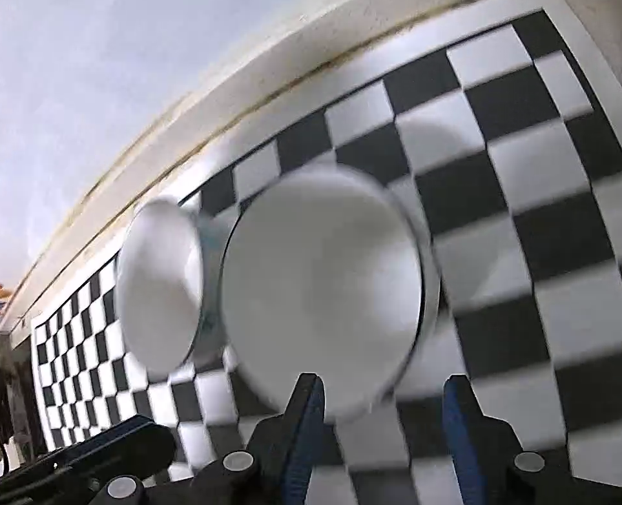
Let me know the depth of the surface at (232, 196). Measure in centimetres.
Approximately 29.9 cm.
Let me know the depth of the surface at (218, 81). Measure in centimetres.
Approximately 26.7 cm.
Let me know the depth of the surface at (337, 81). Measure in centimetres.
Approximately 25.2 cm.
Let me know the depth of the surface at (470, 8). Measure in centimetres.
Approximately 20.0 cm.
Let me know the depth of the surface at (193, 400). Measure in centimetres.
Approximately 31.2 cm.
Let me know the depth of the surface at (270, 442). Measure in centimetres.
Approximately 8.6 cm.
Could you work out the distance between the surface at (193, 400) and the surface at (218, 81), in centimetres?
About 25.2 cm, straight-line.
